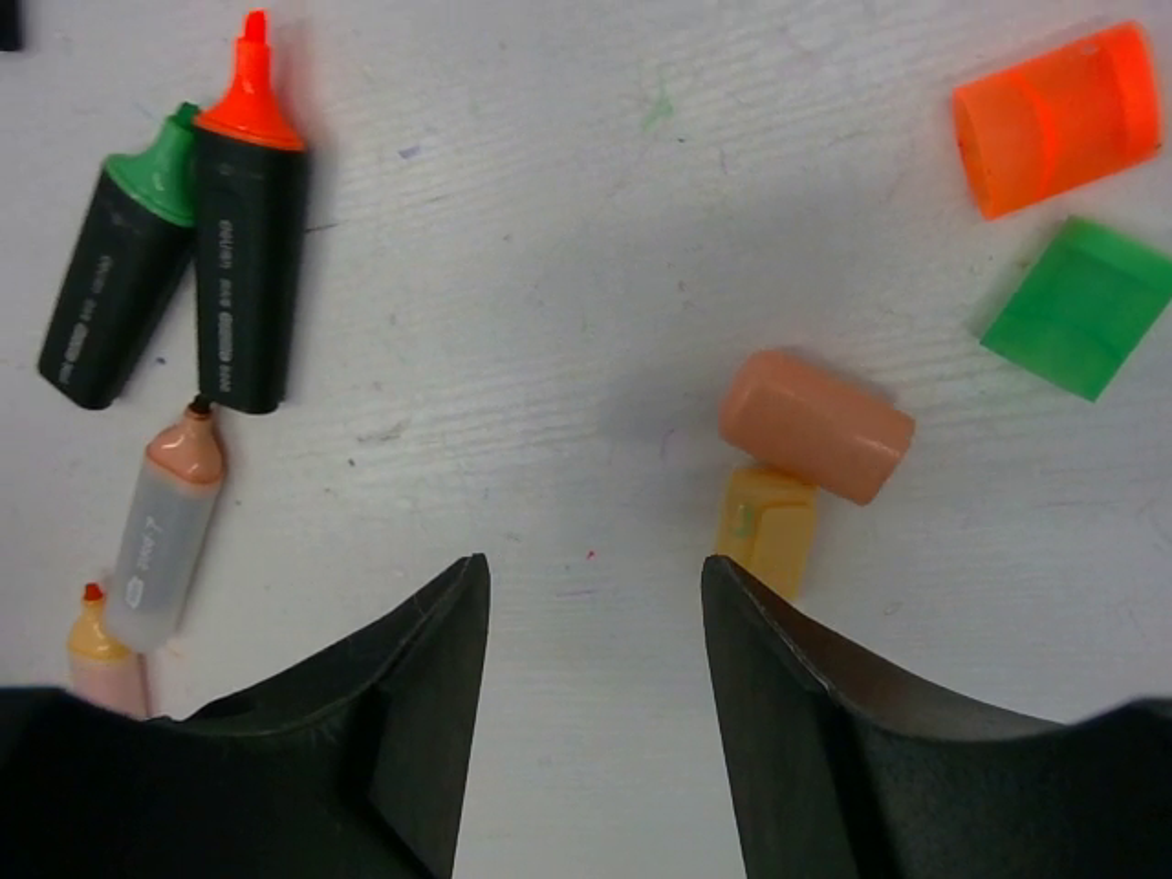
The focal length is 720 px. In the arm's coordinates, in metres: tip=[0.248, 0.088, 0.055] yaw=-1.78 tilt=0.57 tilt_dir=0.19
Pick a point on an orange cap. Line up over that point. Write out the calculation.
Orange cap: at (1068, 118)
Spot straight below the gripper: (637, 459)
Offset right in the picture ≈ 0.083 m
Offset up in the picture ≈ 0.080 m
Picture right, in the arm's axes = (cos(yaw), sin(yaw)) = (cos(-1.78), sin(-1.78)) = (-0.208, -0.978)
Picture up, in the arm's axes = (-sin(yaw), cos(yaw)) = (0.978, -0.208)
Move = offset right × picture right + offset up × picture up = 0.083 × (-0.208, -0.978) + 0.080 × (0.978, -0.208) = (0.061, -0.098) m
Target = tip + move = (0.248, 0.088) + (0.061, -0.098) = (0.309, -0.010) m
Length of the move = √(0.061² + (-0.098)²) = 0.115 m
Lined up before the move (within 0.02 m)? 0.115 ≥ 0.02, so no
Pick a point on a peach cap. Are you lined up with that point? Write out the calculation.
Peach cap: at (812, 425)
Spot straight below the gripper: (637, 459)
Offset right in the picture ≈ 0.042 m
Offset up in the picture ≈ 0.018 m
Picture right, in the arm's axes = (cos(yaw), sin(yaw)) = (cos(-1.78), sin(-1.78)) = (-0.208, -0.978)
Picture up, in the arm's axes = (-sin(yaw), cos(yaw)) = (0.978, -0.208)
Move = offset right × picture right + offset up × picture up = 0.042 × (-0.208, -0.978) + 0.018 × (0.978, -0.208) = (0.009, -0.045) m
Target = tip + move = (0.248, 0.088) + (0.009, -0.045) = (0.257, 0.043) m
Length of the move = √(0.009² + (-0.045)²) = 0.046 m
Lined up (within 0.02 m)? 0.046 ≥ 0.02, so no
